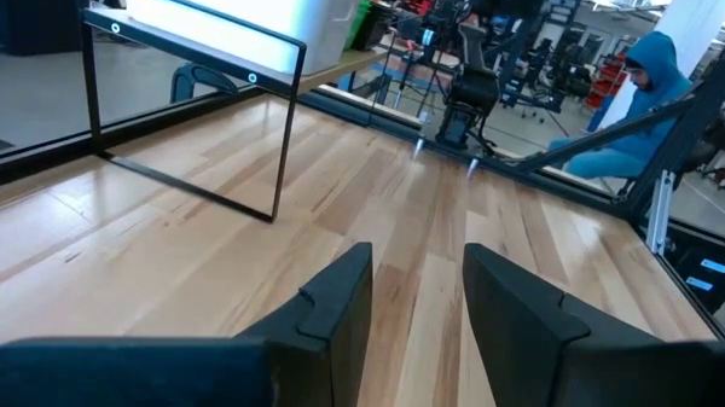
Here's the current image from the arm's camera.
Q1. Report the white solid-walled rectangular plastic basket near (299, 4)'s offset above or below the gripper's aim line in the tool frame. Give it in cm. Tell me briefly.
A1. Estimate: 9cm up.

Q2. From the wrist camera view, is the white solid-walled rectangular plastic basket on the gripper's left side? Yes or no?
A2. yes

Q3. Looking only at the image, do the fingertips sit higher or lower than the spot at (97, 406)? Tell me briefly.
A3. The fingertips are higher in the image.

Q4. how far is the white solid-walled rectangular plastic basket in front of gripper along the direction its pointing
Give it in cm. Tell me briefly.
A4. Approx. 25cm.

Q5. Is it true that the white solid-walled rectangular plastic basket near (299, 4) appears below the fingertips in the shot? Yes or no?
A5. No.

